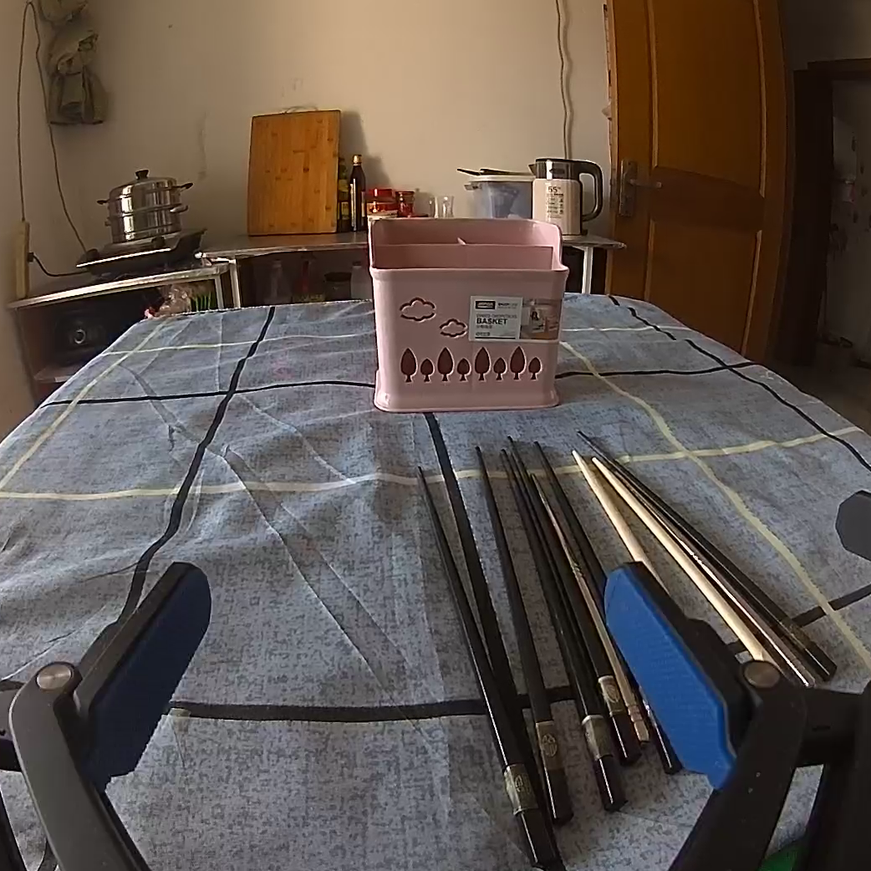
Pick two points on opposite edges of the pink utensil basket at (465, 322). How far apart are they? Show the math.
True size ~ 14.1 cm
Edges: (375, 316), (562, 311)
Size in the image = sqrt((562 - 375)**2 + (316 - 311)**2) = 187 px
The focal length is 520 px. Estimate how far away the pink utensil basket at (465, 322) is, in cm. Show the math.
Distance from the camera = focal length * true size / size in the image = 520 * 14.1 / 187 = 39.2 cm
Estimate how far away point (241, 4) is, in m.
1.301
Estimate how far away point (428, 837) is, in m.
0.120
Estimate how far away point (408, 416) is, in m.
0.389
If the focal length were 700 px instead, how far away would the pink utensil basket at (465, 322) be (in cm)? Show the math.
Distance from the camera = focal length * true size / size in the image = 700 * 14.1 / 187 = 52.8 cm
